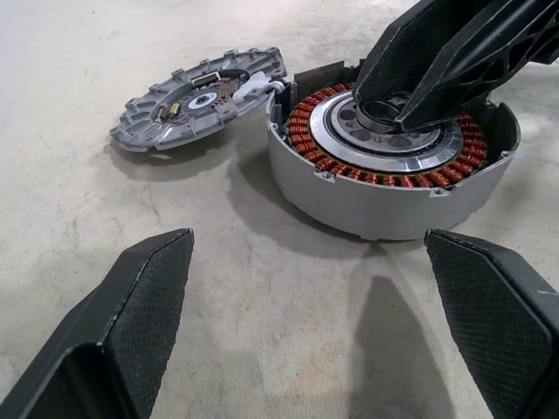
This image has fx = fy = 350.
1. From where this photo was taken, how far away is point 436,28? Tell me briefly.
Close to 13.6 centimeters.
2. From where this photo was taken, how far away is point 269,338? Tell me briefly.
Close to 9.9 centimeters.
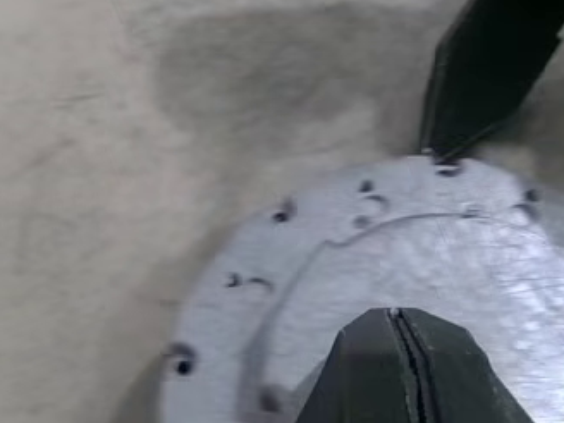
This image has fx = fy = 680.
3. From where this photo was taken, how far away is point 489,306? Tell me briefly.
Close to 11.6 centimeters.
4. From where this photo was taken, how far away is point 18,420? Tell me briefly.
Close to 13.8 centimeters.
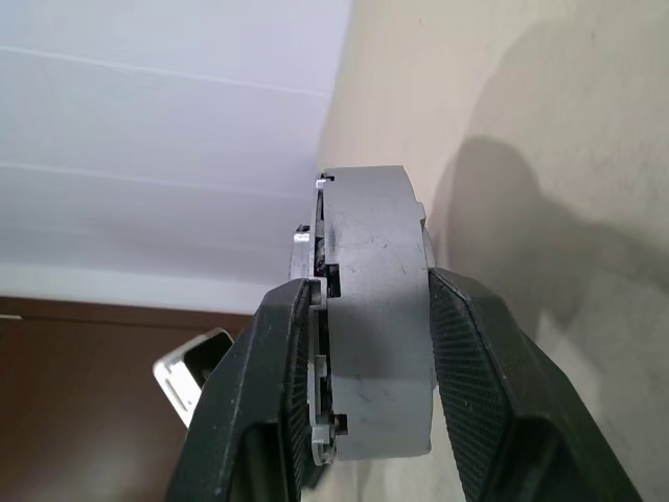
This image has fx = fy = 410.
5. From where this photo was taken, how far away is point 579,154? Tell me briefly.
Close to 10.2 centimeters.
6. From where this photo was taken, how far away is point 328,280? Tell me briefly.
Close to 9.7 centimeters.
